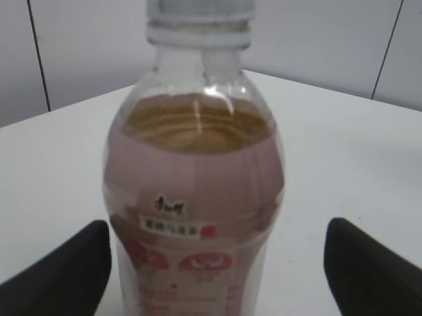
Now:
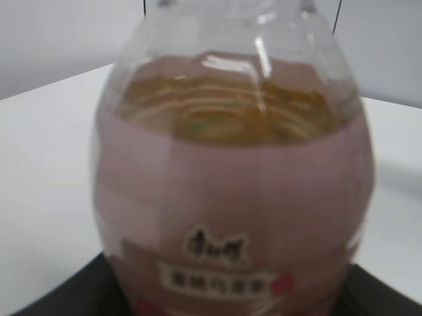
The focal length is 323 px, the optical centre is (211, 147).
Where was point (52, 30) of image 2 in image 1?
[134, 39]
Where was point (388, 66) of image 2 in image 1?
out of view
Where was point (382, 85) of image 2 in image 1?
out of view
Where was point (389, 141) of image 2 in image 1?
out of view
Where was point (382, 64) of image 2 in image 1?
out of view
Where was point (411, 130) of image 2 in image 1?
out of view
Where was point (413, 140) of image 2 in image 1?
out of view
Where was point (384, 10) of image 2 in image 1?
out of view
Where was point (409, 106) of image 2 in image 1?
out of view
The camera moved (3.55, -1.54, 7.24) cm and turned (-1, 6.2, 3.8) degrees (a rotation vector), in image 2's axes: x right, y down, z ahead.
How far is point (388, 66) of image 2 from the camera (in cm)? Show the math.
Same point in image 1: out of view, so can't triangulate
Depth by eye ≈ 52.4 cm
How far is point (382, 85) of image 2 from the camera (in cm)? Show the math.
Same point in image 1: out of view, so can't triangulate
Depth by eye ≈ 54.2 cm
